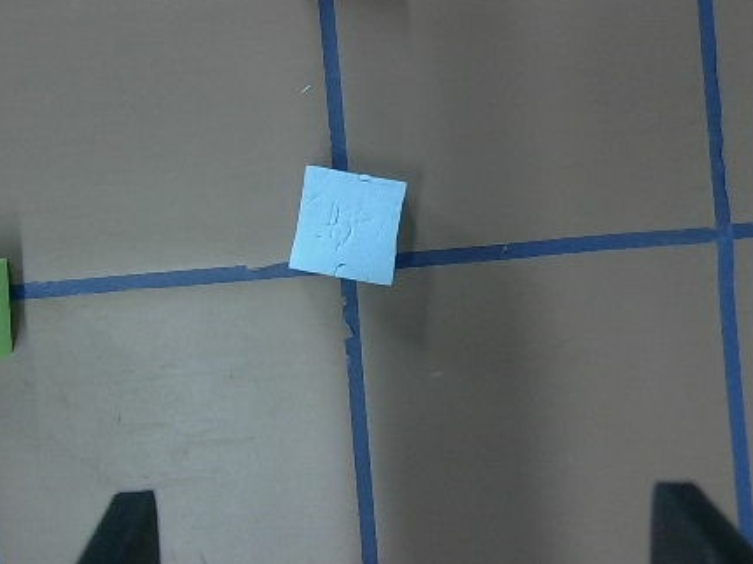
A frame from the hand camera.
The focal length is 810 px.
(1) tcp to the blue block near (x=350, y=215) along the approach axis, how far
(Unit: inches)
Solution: 11.7 in
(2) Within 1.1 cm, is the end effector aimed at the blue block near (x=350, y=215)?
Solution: no
